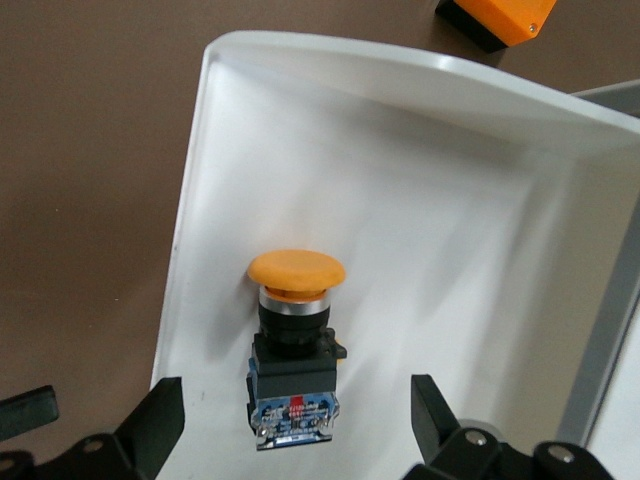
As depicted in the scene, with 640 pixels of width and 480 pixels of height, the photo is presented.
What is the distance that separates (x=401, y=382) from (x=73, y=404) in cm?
34.7

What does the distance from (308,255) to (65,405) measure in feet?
1.17

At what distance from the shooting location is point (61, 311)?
35.7cm

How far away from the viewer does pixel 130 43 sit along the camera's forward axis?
1.066ft

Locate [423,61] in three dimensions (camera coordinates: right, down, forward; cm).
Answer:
(3.0, -5.4, 11.5)

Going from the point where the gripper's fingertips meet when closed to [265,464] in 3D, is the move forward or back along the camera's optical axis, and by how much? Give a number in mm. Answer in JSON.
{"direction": "forward", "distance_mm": 38}

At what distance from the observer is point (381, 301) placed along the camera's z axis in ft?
0.63

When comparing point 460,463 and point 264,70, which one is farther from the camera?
point 264,70

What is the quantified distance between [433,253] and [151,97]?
0.935 ft

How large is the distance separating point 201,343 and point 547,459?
0.449ft

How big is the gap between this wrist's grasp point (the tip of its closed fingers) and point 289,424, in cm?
2.2

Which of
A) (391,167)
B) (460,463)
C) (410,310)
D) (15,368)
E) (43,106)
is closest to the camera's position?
(460,463)

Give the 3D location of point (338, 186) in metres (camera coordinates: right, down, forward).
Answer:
(0.007, -0.024, 0.170)

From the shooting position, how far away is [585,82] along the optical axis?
1.439ft

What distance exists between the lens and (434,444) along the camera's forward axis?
11.7 cm

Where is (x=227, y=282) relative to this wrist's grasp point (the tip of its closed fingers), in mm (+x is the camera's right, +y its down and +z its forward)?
(-31, -42, 6)

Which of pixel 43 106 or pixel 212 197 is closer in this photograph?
pixel 212 197

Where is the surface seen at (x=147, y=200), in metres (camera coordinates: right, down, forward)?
(-0.161, -0.038, 0.355)

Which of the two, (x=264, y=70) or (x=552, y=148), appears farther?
(x=552, y=148)

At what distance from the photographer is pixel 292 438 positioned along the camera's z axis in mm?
170

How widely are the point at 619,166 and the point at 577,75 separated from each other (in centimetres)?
35.9

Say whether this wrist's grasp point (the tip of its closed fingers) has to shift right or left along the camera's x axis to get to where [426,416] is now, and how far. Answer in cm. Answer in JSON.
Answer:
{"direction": "right", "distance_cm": 4.5}

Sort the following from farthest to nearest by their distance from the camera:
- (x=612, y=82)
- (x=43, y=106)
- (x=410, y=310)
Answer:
(x=612, y=82)
(x=43, y=106)
(x=410, y=310)

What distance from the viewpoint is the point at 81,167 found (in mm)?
336

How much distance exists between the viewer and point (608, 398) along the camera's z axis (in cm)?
14.1

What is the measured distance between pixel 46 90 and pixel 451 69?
344mm

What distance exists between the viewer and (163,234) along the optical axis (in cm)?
36.5
